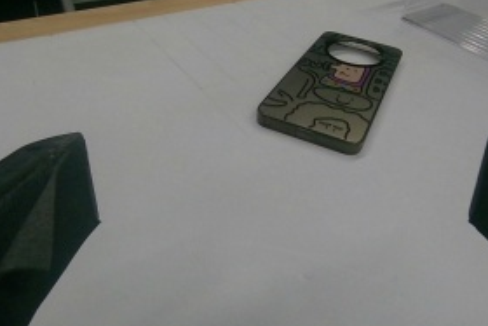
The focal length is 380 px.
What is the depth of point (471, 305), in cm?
17.9
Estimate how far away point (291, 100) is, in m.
0.28
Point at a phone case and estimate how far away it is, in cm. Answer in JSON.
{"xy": [319, 105], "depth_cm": 27.9}
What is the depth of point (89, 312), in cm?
16.4
